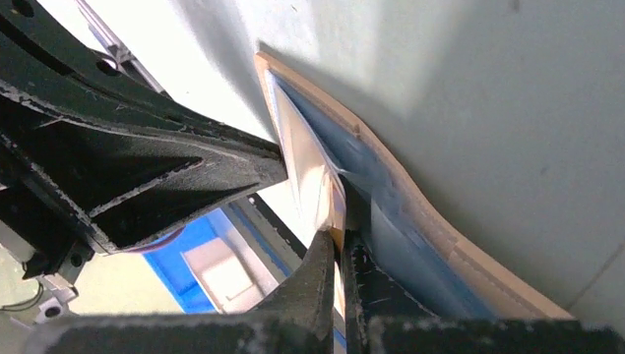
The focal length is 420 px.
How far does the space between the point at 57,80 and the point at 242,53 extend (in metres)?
0.065

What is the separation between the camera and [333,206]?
137 millimetres

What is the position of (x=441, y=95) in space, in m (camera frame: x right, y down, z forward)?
(0.026, -0.016, 0.083)

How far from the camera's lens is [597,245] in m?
0.068

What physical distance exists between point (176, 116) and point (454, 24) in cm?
12.8

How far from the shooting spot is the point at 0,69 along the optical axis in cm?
14.2

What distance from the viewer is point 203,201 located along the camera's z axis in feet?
0.625

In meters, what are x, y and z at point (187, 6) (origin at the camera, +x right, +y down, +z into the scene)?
(-0.056, -0.077, 0.197)

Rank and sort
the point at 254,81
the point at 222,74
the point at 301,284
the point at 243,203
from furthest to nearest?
the point at 243,203 > the point at 222,74 > the point at 254,81 > the point at 301,284

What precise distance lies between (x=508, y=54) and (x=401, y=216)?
58 millimetres

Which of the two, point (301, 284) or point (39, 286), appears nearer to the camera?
point (301, 284)

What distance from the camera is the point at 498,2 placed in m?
0.062

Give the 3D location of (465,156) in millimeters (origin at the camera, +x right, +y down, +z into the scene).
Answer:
(32, -4, 86)

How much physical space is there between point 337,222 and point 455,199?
0.045m

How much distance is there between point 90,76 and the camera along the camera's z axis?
166 mm

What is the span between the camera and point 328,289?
0.090m

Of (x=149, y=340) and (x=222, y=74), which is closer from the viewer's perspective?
(x=149, y=340)

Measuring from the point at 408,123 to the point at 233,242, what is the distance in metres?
0.489

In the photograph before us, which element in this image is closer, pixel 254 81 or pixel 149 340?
pixel 149 340

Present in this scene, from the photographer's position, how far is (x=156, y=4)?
0.243 metres

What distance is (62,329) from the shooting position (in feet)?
0.114

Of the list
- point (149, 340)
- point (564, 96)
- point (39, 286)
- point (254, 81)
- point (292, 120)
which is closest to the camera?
point (149, 340)

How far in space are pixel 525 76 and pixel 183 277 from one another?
2.355 feet
